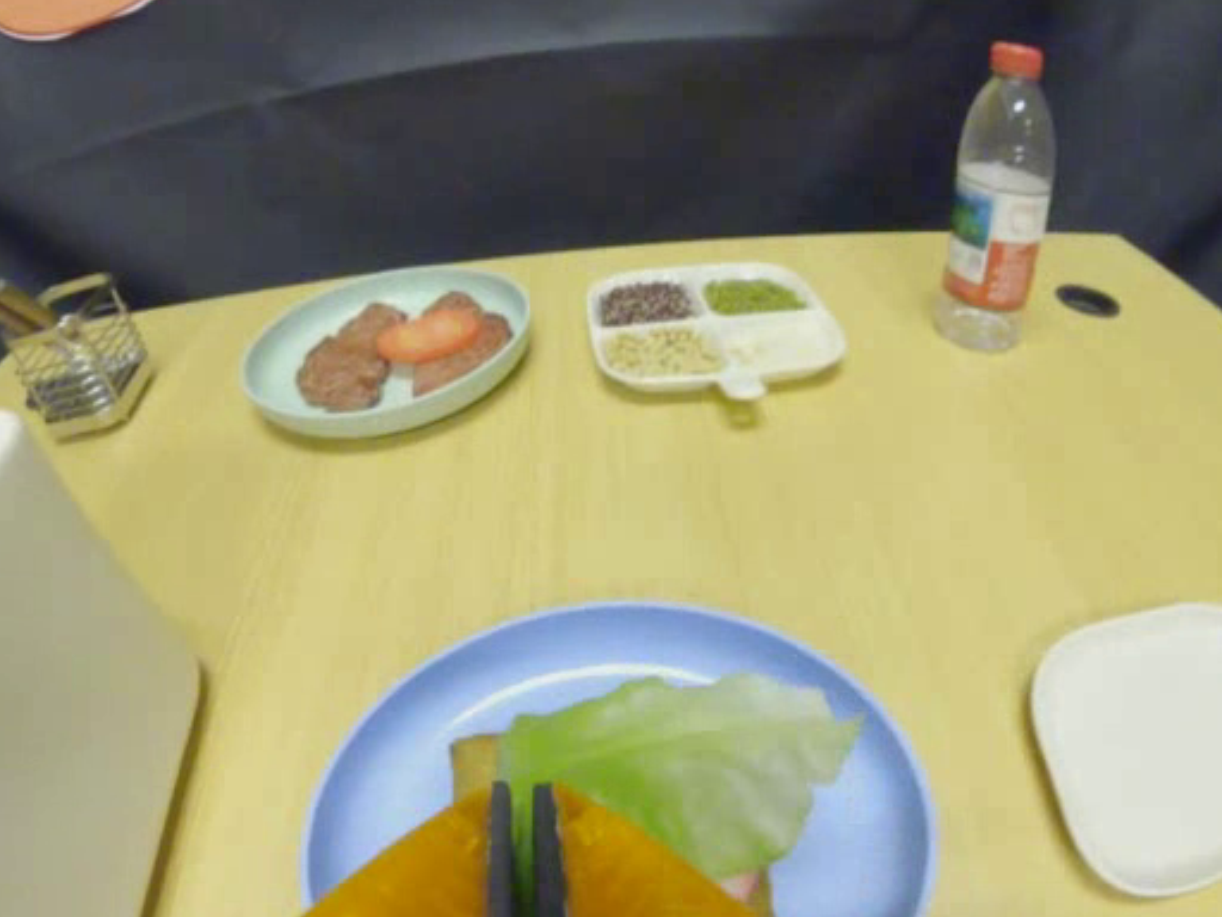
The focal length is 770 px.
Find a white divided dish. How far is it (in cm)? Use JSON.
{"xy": [769, 345], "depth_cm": 48.3}
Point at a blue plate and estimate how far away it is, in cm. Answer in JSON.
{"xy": [545, 662], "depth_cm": 30.0}
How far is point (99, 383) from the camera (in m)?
0.493
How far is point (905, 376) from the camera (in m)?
0.465
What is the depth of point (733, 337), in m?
0.492
